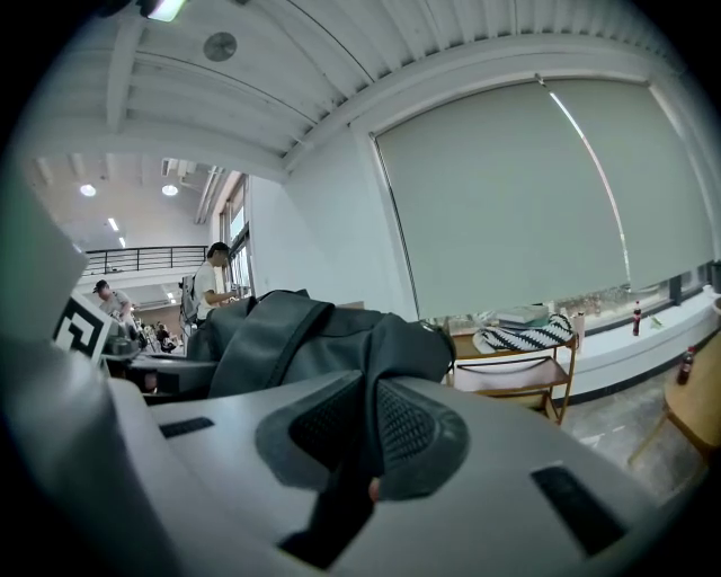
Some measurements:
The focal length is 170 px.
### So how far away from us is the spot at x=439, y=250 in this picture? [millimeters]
Maybe 1235mm.

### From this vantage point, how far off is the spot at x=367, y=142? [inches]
The spot at x=367, y=142 sits about 50.4in away.

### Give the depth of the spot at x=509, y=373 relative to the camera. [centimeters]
The depth is 76.5cm.

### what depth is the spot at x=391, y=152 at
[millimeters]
Depth: 1312mm.

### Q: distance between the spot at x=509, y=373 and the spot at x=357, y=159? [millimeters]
1986mm

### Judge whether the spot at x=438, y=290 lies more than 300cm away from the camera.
No

